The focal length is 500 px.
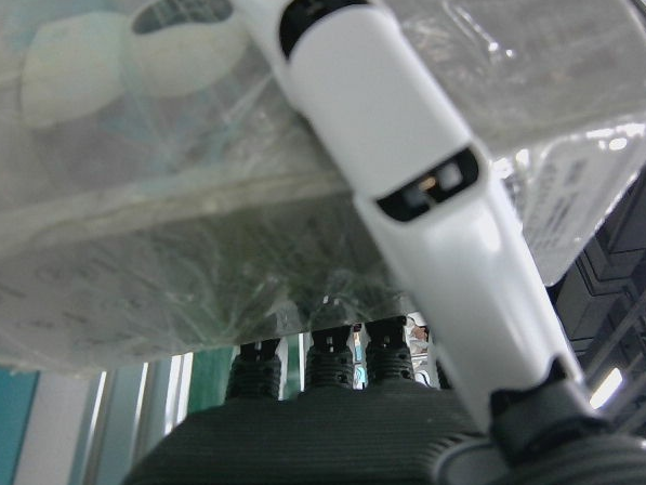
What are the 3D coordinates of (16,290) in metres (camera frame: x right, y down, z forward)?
(-0.076, 0.012, 0.125)

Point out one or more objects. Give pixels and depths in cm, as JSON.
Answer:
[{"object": "box", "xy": [201, 196], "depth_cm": 10.5}]

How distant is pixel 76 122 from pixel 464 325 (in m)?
0.096

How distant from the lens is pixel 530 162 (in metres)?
0.110

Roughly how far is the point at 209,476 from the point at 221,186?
0.180ft

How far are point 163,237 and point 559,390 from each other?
0.084m

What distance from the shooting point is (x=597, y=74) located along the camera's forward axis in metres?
0.107

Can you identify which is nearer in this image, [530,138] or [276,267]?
[530,138]

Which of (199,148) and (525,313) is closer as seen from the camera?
(525,313)

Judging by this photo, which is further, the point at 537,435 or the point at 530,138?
the point at 530,138

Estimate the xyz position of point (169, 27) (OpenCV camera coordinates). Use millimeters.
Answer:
(-36, -51, 119)

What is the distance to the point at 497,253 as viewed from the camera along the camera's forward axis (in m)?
0.081

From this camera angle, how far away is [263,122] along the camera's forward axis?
0.352ft

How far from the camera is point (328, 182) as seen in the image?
101 mm

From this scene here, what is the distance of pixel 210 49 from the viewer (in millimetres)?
115

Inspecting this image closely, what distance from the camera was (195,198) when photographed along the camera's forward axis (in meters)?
0.105

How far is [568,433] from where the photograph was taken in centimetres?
7.4

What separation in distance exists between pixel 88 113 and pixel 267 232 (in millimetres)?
50
